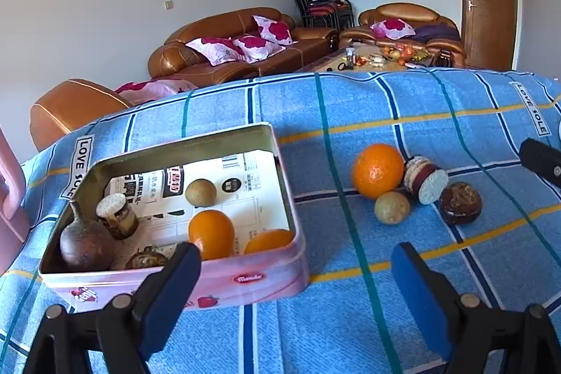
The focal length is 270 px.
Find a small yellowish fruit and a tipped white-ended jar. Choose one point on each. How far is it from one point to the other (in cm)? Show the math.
Small yellowish fruit: pixel (392, 207), depth ≈ 18.2 cm
Tipped white-ended jar: pixel (426, 179), depth ≈ 18.8 cm
Difference across the image ≈ 3.7 cm
Depth difference = 18.8 - 18.2 = 0.6 cm
Straight-line distance = √(difference across the image² + depth difference²) = √(3.7² + 0.6²) = 3.7 cm
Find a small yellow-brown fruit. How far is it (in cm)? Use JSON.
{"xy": [201, 193], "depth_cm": 21.6}
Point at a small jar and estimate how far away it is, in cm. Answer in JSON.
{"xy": [116, 214], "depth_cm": 18.8}
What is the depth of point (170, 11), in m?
2.06
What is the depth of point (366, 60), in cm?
166.3
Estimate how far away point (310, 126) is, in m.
0.28
